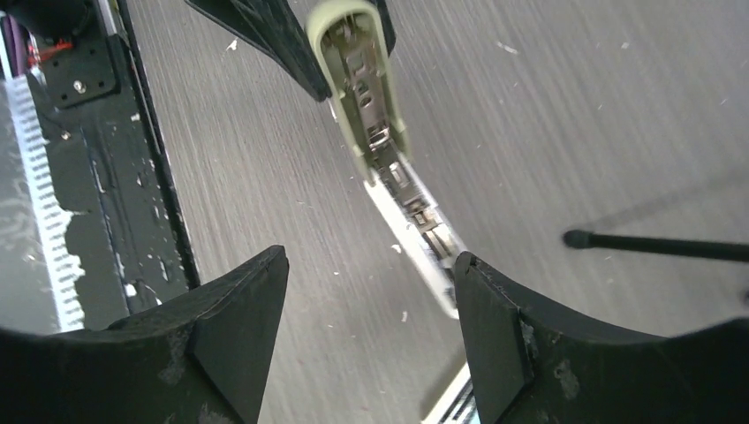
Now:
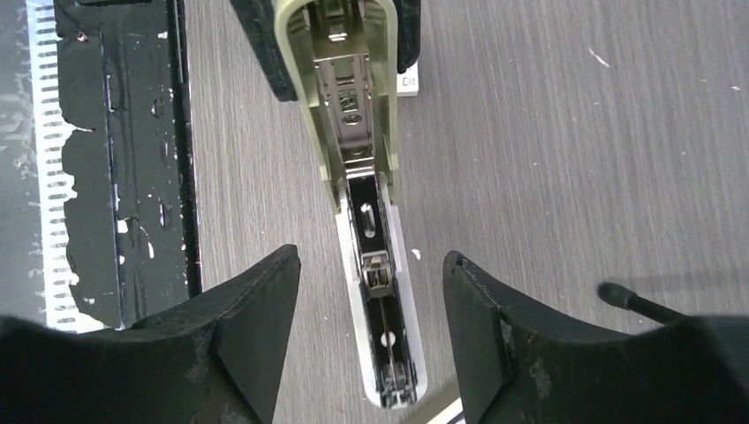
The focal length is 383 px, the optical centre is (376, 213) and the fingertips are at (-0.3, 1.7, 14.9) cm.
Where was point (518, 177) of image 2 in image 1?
[467, 161]
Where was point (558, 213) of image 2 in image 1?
[510, 182]
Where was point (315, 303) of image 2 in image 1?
[318, 315]
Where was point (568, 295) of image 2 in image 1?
[539, 251]
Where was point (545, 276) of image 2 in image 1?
[514, 240]
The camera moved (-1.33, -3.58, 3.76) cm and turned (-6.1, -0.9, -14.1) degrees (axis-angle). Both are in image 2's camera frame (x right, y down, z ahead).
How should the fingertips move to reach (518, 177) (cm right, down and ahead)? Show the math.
In image 1: (467, 161)
Lens distortion: small
Corrected for the turn = (467, 161) rotated by (6.1, 0.9, 14.1) degrees = (490, 144)
Parallax in y = 144 − 177 = -33 px
Pixels from centre = 144 − 213 = -69 px
Depth = (focal length × move down − pixels from centre × move ahead) ÷ parallax = (383 × (-3.58) − (-69) × 3.76) ÷ (-33) = (-1371.14 − (-259.44)) ÷ (-33) = -1111.7 ÷ (-33) = 33.7 cm
Right of the camera = (x − centre x) × depth ÷ focal length = (518 − 376) × 33.7 ÷ 383 = 12.5 cm
Down from the camera = (y − centre y) × depth ÷ focal length = (177 − 213) × 33.7 ÷ 383 = -3.2 cm
Offset = (right, down, depth) − fingertips = (12.5, -3.2, 33.7) − (-0.3, 1.7, 14.9) = (12.8, -4.9, 18.8) cm
Between the fingers? no
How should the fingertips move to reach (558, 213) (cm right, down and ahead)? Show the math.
In image 1: (510, 182)
Lens distortion: small
Corrected for the turn = (510, 182) rotated by (6.1, 0.9, 14.1) degrees = (527, 176)
Parallax in y = 176 − 213 = -37 px
Pixels from centre = 176 − 213 = -37 px
Depth = (focal length × move down − pixels from centre × move ahead) ÷ parallax = (383 × (-3.58) − (-37) × 3.76) ÷ (-37) = (-1371.14 − (-139.12)) ÷ (-37) = -1232.02 ÷ (-37) = 33.3 cm
Right of the camera = (x − centre x) × depth ÷ focal length = (558 − 376) × 33.3 ÷ 383 = 15.8 cm
Down from the camera = (y − centre y) × depth ÷ focal length = (213 − 213) × 33.3 ÷ 383 = 0.0 cm
Offset = (right, down, depth) − fingertips = (15.8, 0.0, 33.3) − (-0.3, 1.7, 14.9) = (16.1, -1.7, 18.4) cm
Between the fingers? no
